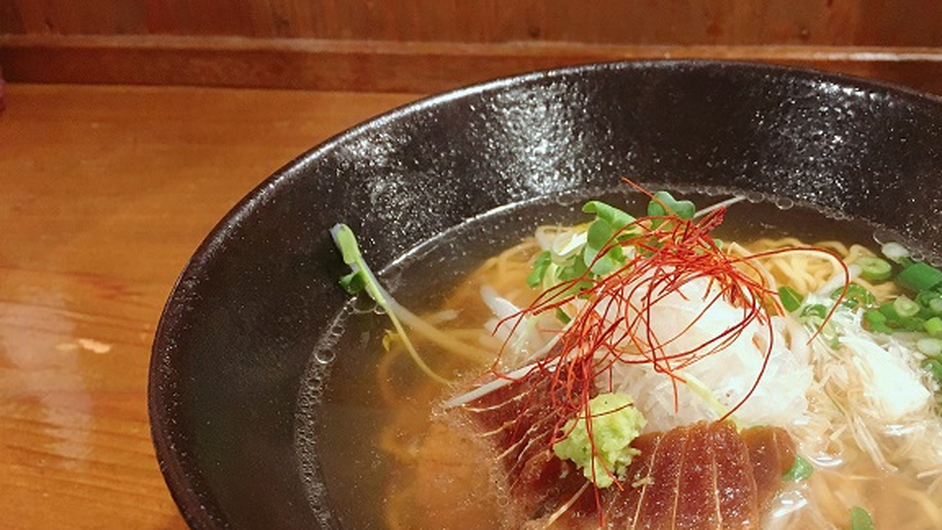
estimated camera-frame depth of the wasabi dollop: 30.0 centimeters.
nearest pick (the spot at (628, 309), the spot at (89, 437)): The spot at (628, 309).
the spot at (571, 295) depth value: 34.3 centimeters.
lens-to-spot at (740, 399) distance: 31.5 centimeters.
